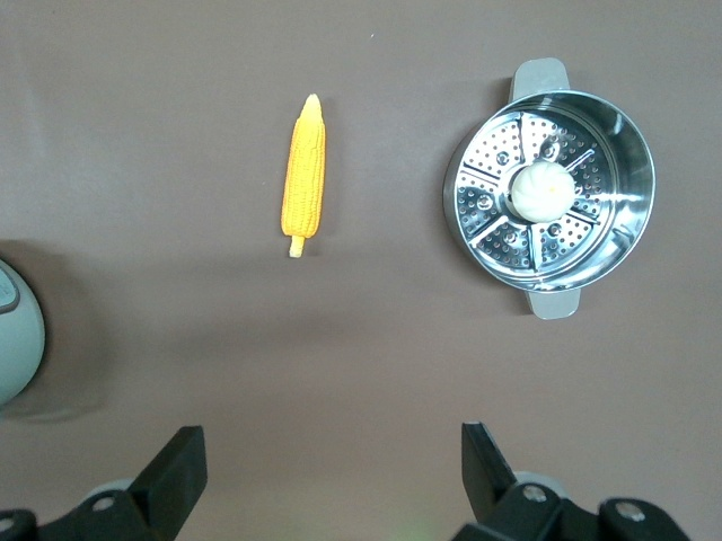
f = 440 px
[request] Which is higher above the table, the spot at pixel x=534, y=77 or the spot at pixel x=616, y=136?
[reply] The spot at pixel x=534, y=77
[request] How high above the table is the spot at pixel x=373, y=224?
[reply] 0 mm
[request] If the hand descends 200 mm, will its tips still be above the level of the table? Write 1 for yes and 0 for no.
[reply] 1
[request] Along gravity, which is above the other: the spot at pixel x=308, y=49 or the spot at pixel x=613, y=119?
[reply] The spot at pixel x=613, y=119
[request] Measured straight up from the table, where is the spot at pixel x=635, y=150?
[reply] 54 mm
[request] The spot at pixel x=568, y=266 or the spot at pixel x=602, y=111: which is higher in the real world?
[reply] The spot at pixel x=602, y=111
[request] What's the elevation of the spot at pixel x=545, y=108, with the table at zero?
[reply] 26 mm
